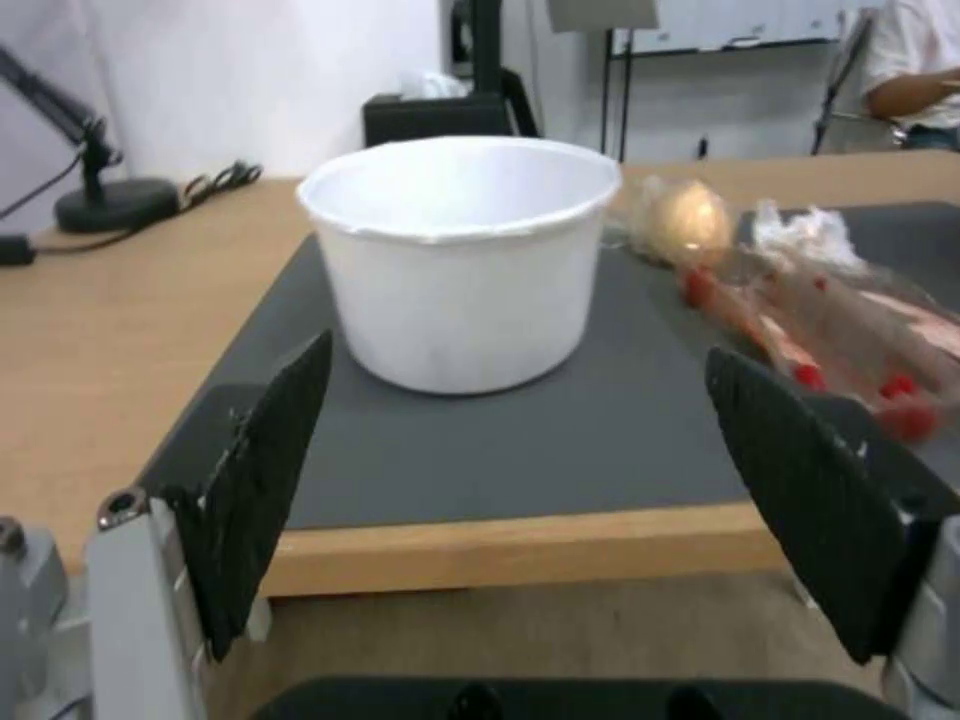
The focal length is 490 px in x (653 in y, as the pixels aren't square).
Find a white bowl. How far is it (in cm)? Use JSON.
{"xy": [461, 241], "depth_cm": 26.9}
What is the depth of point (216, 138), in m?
0.814
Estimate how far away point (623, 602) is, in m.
1.138
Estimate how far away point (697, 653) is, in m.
1.038
